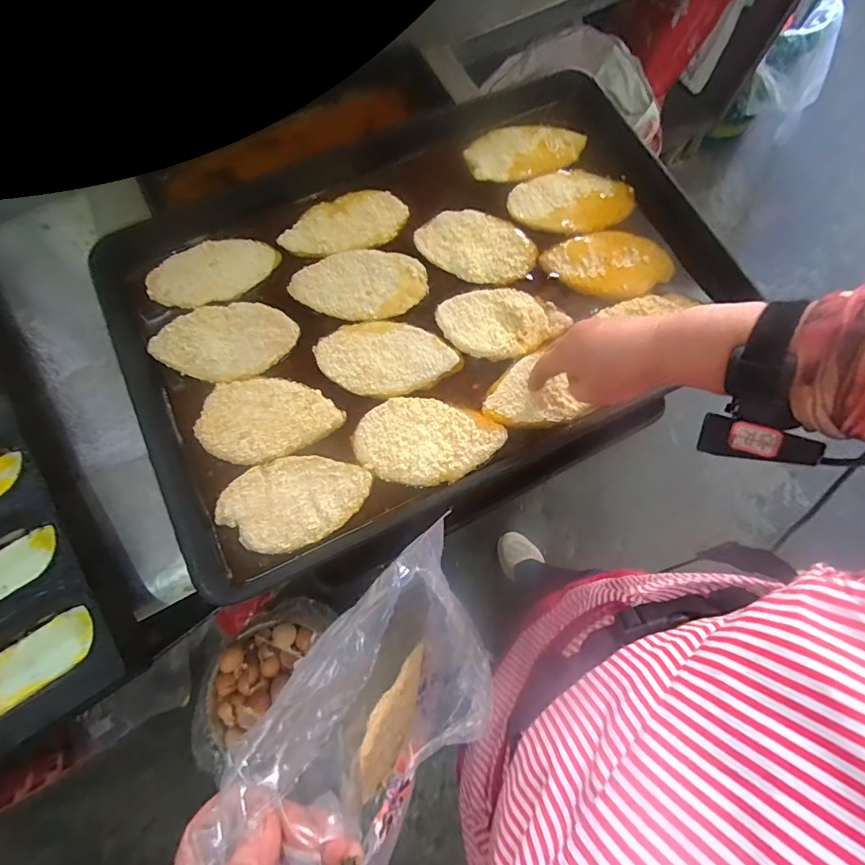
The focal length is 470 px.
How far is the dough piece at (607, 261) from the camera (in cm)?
52.0
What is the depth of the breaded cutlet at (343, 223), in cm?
53.6
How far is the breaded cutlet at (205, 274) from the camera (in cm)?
51.8
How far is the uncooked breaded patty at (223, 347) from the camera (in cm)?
49.3
